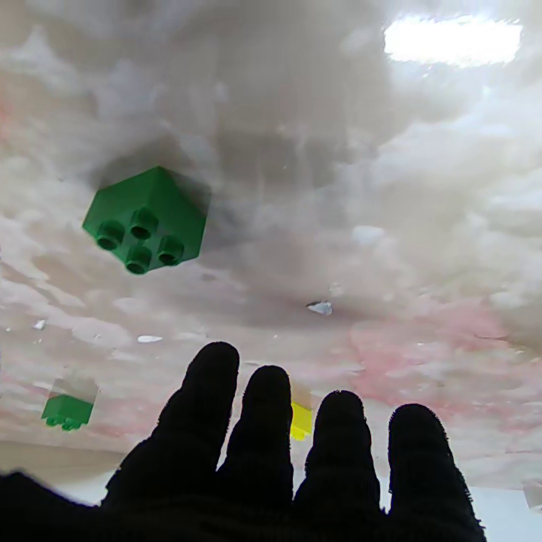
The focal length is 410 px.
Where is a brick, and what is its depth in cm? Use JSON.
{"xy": [146, 220], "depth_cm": 14.0}
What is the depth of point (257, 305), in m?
0.221
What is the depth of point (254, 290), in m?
0.210
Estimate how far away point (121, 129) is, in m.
0.137
